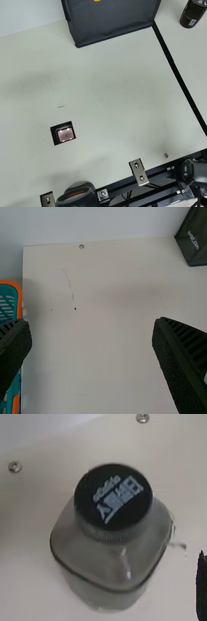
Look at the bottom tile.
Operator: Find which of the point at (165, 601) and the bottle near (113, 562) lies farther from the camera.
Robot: the point at (165, 601)
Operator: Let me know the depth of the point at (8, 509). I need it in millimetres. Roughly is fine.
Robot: about 373 mm
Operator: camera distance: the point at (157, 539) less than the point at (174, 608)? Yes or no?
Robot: yes
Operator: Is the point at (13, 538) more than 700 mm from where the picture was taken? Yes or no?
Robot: no
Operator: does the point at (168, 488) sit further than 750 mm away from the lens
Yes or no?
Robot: no
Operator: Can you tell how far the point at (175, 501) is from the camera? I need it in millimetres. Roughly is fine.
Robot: about 375 mm
